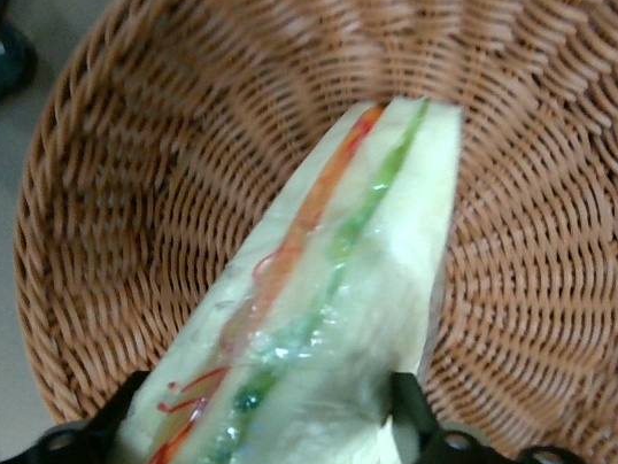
Input: Give an estimate of the distance between the sandwich @ <307, 326> and the surface at <170, 293>.
Output: 10.8 centimetres
Input: Checking: how far is the surface at <453, 24> from my camera right now?
Output: 17.5 centimetres.
Input: What's the depth to the sandwich @ <307, 326>?
Output: Roughly 13.2 centimetres.
Input: Is it the surface at <545, 37> or the surface at <244, 439> that's closer to the camera?
Output: Looks like the surface at <244, 439>.
Input: Tell me the distance between the camera and the surface at <298, 241>.
Output: Depth: 14.6 centimetres.
